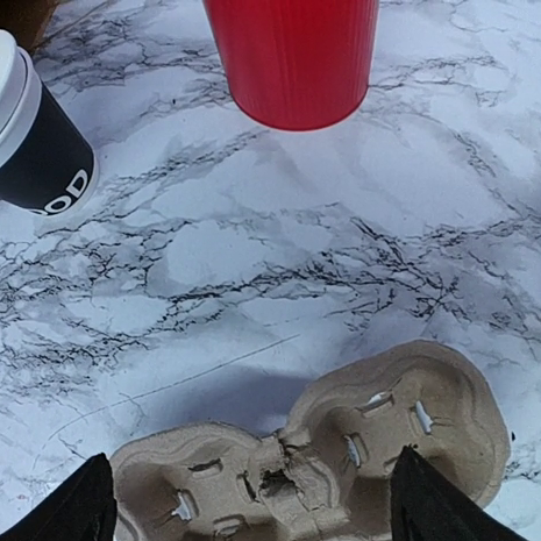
To line up with the red cup at x=293, y=58, the gripper should sidestep right.
In image terms, the vertical direction the moulded pulp cup carrier at x=311, y=460 must move to reach the red cup at x=293, y=58 is up.
As seen in the photo, from the gripper the moulded pulp cup carrier at x=311, y=460 is off to the right.
